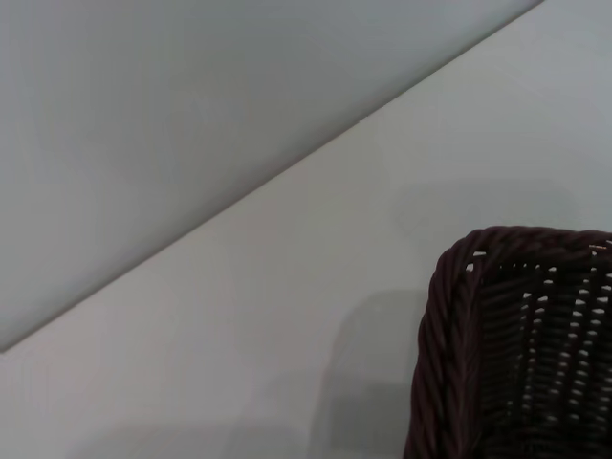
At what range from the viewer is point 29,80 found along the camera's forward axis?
24.0cm

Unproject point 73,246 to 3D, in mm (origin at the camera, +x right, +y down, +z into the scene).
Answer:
(-122, 8, 315)

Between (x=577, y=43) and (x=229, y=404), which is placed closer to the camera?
(x=229, y=404)

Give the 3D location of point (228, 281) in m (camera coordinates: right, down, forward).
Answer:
(-0.041, 0.028, 0.329)

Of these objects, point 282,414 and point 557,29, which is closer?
point 282,414

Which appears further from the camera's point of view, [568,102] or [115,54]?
[568,102]

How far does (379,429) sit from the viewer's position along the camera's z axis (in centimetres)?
28.5

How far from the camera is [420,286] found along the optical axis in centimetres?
32.4

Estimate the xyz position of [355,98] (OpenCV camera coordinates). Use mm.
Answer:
(37, -90, 390)

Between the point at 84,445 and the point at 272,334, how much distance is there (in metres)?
0.10

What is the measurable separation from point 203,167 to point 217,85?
2.11 inches

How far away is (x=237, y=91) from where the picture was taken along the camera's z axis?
317 mm

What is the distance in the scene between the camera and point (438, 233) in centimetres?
34.0

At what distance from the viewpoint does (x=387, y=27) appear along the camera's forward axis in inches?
14.28

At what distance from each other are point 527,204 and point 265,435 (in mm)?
197

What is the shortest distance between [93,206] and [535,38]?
325 mm

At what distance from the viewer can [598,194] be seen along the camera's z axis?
33.9 centimetres

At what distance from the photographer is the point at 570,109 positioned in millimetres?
380

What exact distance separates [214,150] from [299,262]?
0.08 metres

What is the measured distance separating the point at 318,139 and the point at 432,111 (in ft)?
0.26

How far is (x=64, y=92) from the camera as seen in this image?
25.4 cm
